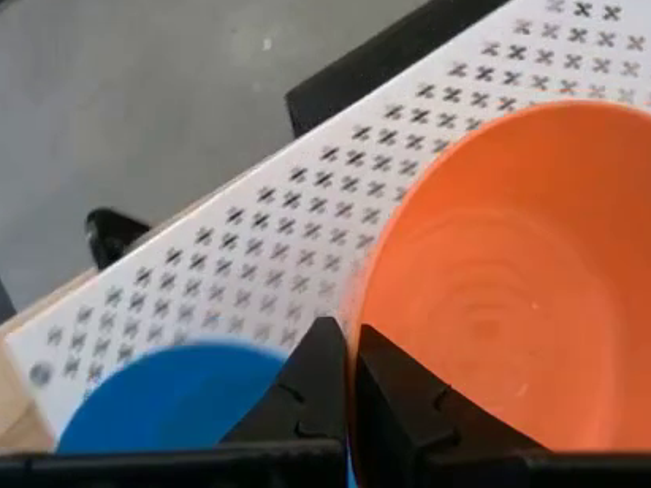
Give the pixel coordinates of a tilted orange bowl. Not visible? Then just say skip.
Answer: 572,266
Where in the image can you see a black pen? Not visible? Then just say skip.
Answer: skip
